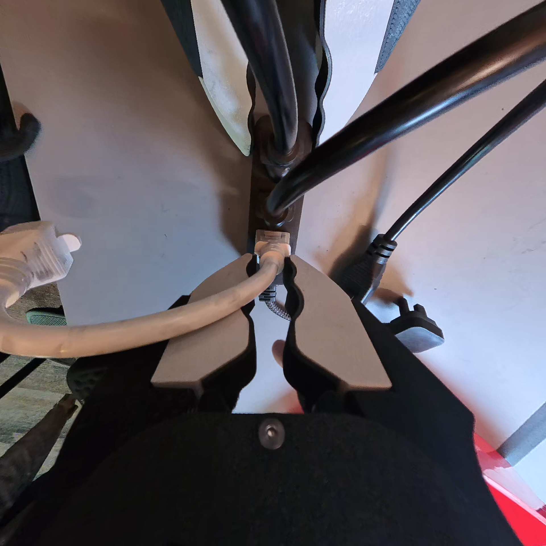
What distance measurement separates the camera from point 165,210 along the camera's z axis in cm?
19.3

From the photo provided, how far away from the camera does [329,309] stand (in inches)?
3.48

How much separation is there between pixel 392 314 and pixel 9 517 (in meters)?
1.075

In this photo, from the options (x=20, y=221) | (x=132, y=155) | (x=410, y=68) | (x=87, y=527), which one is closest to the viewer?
(x=87, y=527)

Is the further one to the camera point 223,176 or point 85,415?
point 223,176

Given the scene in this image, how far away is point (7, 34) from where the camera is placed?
14.7 cm

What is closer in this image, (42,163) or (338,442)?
(338,442)

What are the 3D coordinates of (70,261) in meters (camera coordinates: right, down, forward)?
(-0.115, -0.007, 0.131)

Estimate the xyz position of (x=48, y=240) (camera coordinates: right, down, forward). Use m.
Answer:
(-0.114, -0.017, 0.117)

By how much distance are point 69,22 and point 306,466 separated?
0.257 m

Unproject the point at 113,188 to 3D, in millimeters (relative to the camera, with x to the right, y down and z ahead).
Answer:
(-130, -69, 186)

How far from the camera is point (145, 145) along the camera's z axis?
172mm

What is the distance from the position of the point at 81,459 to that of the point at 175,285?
0.185 m

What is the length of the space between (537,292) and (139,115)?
14.64 inches

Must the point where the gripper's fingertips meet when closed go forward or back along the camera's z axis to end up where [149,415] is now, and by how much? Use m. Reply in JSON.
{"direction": "back", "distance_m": 0.088}

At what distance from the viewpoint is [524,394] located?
273 mm

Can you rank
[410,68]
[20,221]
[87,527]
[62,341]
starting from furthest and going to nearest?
[20,221] > [410,68] > [62,341] > [87,527]

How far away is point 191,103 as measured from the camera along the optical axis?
6.30 inches

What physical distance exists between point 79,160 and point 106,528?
226mm

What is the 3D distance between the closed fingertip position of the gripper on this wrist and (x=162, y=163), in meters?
0.119

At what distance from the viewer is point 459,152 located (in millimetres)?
168

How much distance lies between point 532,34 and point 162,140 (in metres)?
0.191

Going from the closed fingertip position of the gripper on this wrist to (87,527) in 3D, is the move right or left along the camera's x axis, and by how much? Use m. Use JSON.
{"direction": "left", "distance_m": 0.030}

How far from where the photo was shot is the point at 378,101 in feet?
0.515

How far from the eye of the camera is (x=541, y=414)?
287 mm

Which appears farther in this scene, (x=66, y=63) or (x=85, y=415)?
(x=66, y=63)

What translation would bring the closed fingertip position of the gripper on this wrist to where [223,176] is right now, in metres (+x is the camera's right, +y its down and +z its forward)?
(-0.039, -0.068, 0.036)
